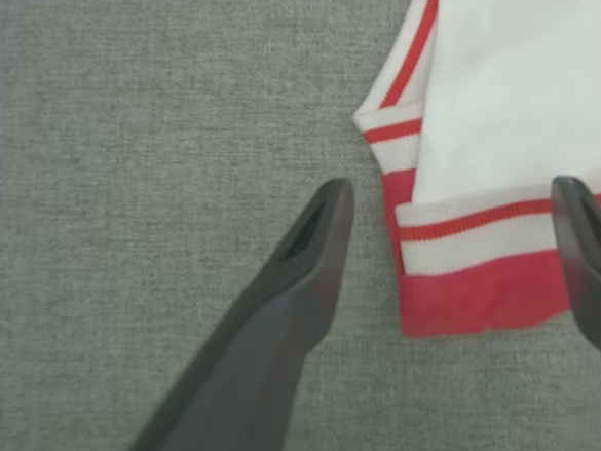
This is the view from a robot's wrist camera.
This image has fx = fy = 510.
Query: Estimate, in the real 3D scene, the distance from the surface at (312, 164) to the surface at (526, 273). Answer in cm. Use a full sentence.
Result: Measured point to point, the surface at (312, 164) and the surface at (526, 273) are 6.3 centimeters apart.
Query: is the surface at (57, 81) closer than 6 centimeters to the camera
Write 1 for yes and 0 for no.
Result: 0
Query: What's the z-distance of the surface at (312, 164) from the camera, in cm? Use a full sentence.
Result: Looking through the camera, the surface at (312, 164) is about 13.6 centimeters away.
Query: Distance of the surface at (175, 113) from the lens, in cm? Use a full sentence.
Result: Seen from the camera, the surface at (175, 113) lies at a depth of 14.5 centimeters.
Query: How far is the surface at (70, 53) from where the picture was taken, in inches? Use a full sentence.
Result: Seen from the camera, the surface at (70, 53) lies at a depth of 6.0 inches.
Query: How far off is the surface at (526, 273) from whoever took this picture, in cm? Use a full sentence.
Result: In this image, the depth of the surface at (526, 273) is roughly 12.2 centimeters.
